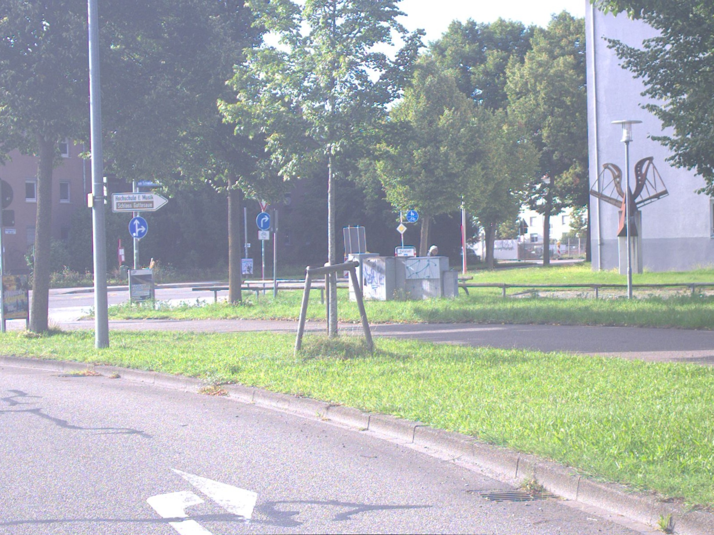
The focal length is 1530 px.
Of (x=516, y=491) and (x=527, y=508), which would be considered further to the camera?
(x=516, y=491)

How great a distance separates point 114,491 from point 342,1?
10307 millimetres

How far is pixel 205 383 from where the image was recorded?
1749 cm

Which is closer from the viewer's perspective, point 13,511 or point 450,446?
point 13,511

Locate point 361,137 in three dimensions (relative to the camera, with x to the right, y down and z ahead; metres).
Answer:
(0.06, -1.61, 19.11)

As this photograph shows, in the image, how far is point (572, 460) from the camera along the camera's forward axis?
9.94m

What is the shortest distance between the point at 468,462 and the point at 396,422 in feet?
5.71

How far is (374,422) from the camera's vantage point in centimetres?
1320

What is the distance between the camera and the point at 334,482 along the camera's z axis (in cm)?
1011

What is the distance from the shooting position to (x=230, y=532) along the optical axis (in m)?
8.31

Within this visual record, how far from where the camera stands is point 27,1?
935 inches

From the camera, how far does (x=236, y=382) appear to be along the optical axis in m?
16.7

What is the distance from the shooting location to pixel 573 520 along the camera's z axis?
28.4 ft

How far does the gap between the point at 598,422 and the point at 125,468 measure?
348 cm

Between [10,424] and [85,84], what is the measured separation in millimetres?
12777

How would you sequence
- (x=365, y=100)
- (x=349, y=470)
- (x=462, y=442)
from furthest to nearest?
(x=365, y=100)
(x=462, y=442)
(x=349, y=470)

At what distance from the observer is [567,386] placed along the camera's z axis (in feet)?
49.9

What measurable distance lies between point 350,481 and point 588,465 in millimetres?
1580

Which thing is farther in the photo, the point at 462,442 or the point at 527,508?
the point at 462,442

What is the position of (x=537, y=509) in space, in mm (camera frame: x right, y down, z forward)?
(1071, 1422, 9053)

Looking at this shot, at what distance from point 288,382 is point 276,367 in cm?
151

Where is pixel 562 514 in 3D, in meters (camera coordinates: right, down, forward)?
(1.18, 1.41, 8.80)

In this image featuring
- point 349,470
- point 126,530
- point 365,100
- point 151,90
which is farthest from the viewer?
point 151,90
